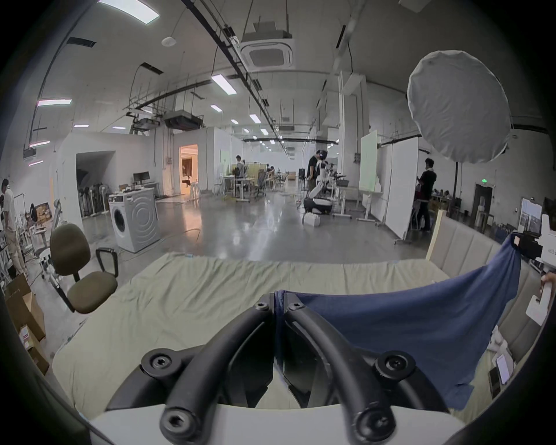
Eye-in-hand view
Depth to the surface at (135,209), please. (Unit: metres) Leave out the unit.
1.69
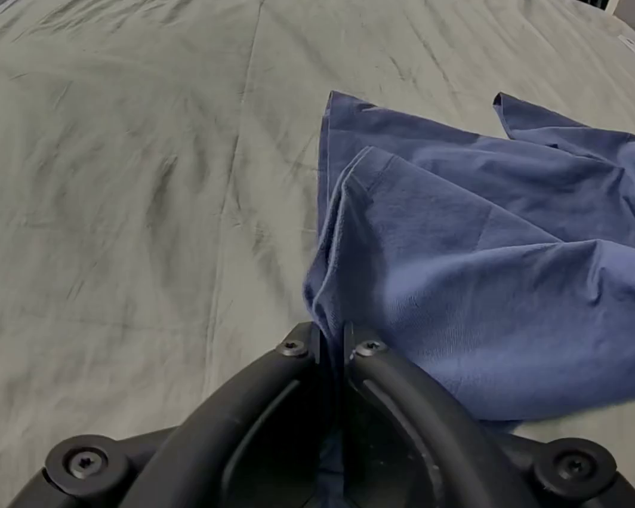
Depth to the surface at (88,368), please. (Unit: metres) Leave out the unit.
0.16
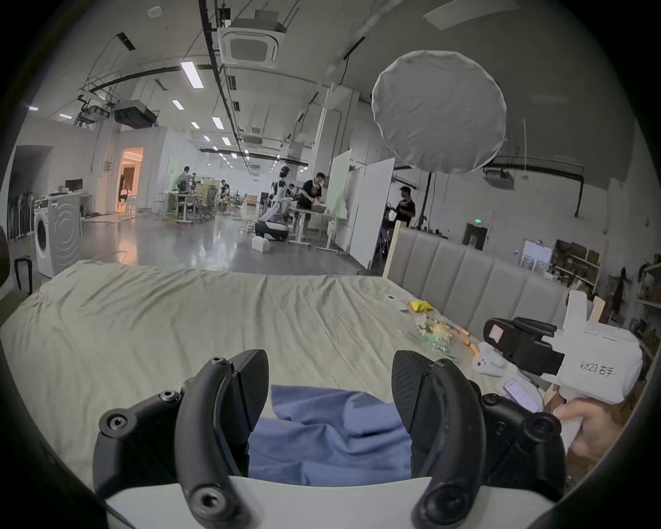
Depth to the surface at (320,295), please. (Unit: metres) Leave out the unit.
0.85
